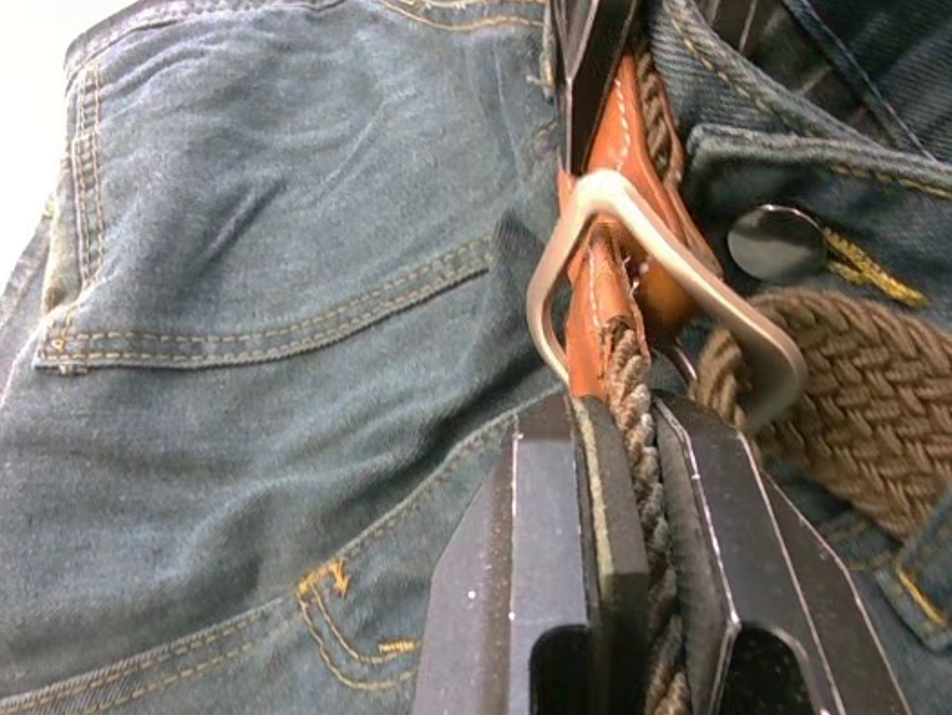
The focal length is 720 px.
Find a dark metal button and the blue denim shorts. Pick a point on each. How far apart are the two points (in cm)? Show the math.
Dark metal button: pixel (777, 247), depth ≈ 11.0 cm
Blue denim shorts: pixel (254, 368), depth ≈ 21.1 cm
Difference in the image plane ≈ 12.2 cm
Depth difference = 21.1 − 11.0 = 10.1 cm
Total distance = √(difference in the image plane² + depth difference²) = √(12.2² + 10.1²) = 15.8 cm
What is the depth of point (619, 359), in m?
0.084
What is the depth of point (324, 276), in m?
0.219
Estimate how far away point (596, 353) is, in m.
0.088
